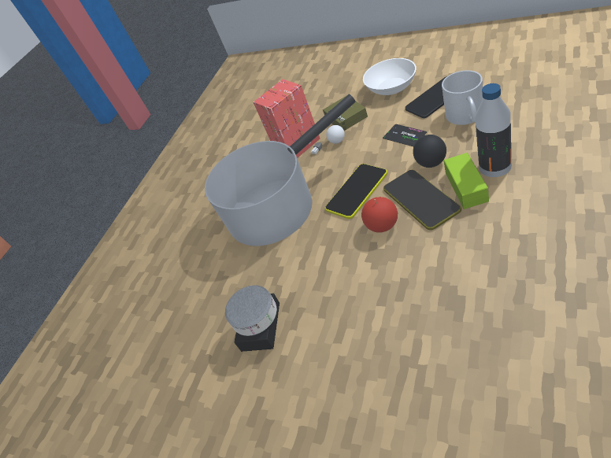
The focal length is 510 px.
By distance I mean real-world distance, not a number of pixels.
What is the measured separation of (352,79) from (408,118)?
25.8 centimetres

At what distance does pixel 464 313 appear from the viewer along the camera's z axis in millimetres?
810

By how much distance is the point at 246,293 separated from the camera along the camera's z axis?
2.902 ft

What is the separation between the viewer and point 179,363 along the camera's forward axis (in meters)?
0.914

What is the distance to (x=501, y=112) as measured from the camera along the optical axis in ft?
2.905

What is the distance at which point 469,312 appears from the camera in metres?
0.808

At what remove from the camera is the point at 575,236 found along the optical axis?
84.2cm

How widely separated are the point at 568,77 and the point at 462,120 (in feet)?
0.826

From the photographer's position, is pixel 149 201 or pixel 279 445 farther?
pixel 149 201

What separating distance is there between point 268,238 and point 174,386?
33.1 centimetres

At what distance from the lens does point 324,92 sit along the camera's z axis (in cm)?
136.5

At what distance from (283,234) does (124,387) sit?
0.410 m

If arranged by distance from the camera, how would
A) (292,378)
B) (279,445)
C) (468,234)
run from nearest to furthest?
(279,445)
(292,378)
(468,234)

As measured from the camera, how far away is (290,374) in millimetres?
830

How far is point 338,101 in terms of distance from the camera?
1266 mm

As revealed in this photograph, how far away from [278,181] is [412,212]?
0.337 meters

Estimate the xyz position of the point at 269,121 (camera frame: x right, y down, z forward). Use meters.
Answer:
(-0.081, -0.242, 1.145)

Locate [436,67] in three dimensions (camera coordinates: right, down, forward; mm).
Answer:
(331, -408, 1286)

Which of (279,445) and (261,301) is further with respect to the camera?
(261,301)

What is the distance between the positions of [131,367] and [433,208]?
63.6 centimetres

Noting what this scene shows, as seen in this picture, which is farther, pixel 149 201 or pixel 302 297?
pixel 149 201

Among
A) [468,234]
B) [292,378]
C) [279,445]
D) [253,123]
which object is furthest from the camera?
[253,123]

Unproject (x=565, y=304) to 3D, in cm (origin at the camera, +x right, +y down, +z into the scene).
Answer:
(39.3, 11.3, 76.9)
